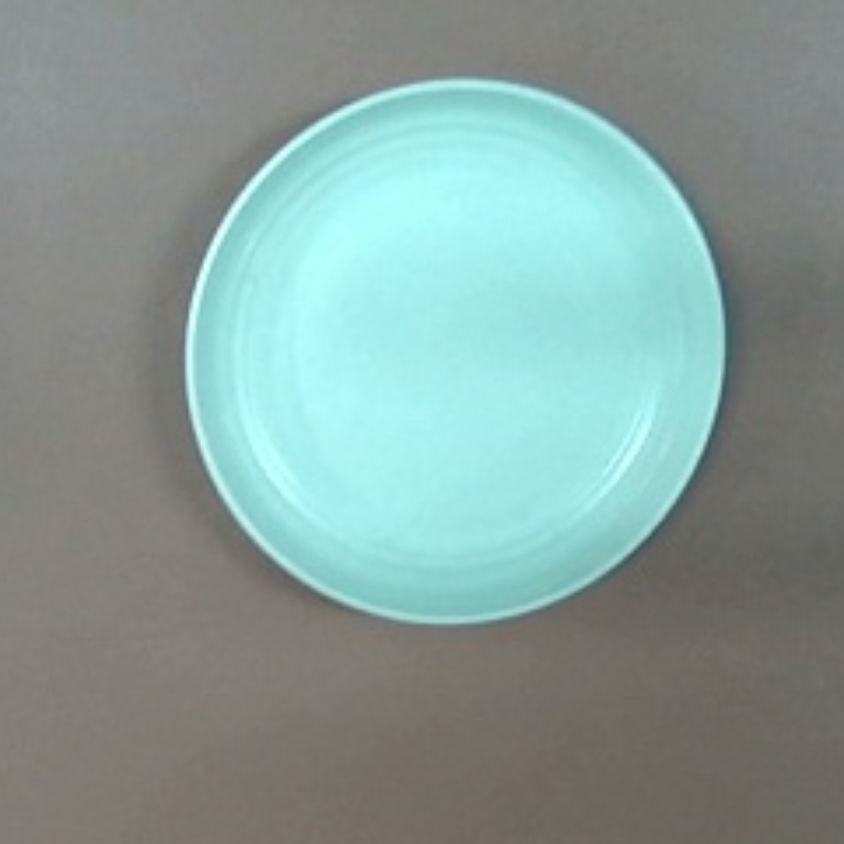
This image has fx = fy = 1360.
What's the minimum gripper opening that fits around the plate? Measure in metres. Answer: Approx. 0.199 meters
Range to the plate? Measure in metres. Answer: Approx. 0.520 meters
